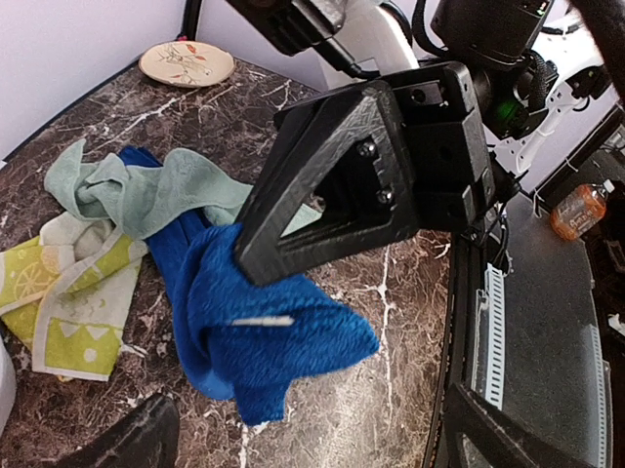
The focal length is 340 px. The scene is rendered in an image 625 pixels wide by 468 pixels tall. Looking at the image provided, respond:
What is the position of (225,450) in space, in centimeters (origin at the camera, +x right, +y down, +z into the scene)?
(-7.8, 21.4, 27.8)

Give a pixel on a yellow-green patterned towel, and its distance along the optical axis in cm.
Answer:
(68, 301), 28.4 cm

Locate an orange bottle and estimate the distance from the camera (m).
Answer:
[576,210], 0.649 m

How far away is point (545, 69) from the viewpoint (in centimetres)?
18.2

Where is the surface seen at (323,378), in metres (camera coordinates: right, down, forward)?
(0.022, 0.162, 0.353)

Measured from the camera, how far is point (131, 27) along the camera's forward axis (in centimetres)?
53.5

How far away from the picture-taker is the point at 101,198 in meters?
0.333

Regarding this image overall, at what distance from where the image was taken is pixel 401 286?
461mm

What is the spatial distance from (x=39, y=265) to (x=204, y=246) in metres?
0.311

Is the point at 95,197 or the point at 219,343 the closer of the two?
the point at 219,343

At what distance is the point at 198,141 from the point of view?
1.643 ft

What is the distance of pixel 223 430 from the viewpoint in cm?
29.0

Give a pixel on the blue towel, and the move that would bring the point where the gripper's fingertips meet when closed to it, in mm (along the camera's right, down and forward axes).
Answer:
[264,331], offset (-16, -22, 14)

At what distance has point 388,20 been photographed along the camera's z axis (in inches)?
4.32

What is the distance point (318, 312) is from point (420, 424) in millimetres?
347

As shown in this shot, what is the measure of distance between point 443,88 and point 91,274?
0.349m

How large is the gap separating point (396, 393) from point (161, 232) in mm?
337

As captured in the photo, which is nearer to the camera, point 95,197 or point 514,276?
point 95,197

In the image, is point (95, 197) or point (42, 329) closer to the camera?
point (42, 329)

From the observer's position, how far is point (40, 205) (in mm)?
351
